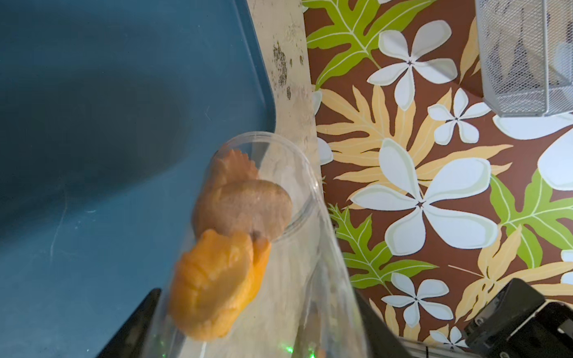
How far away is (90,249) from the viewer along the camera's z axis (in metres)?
0.129

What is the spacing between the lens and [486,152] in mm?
549

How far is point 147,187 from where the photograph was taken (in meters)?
0.160

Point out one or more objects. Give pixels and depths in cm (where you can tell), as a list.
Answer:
- tray (31, 77): 10.1 cm
- brown round cookie (240, 205)

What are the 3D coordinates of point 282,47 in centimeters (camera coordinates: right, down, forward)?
(-0.7, -17.6, 38.3)

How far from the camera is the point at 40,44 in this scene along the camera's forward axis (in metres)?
0.102

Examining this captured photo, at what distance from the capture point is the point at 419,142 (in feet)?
1.905

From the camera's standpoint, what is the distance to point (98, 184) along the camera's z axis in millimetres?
131

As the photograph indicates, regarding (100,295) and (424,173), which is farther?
(424,173)

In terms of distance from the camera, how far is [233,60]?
0.249 meters

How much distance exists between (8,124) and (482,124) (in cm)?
63.7

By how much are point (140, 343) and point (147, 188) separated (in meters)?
0.103

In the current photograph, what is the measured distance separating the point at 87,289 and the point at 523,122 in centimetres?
64.2

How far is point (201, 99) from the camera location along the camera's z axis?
8.12 inches

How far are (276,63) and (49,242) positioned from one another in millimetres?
317

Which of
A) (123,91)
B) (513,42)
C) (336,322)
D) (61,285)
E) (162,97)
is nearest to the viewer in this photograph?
(336,322)

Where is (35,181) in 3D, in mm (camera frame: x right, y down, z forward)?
(-106, 1, 105)

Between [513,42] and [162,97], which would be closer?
[162,97]
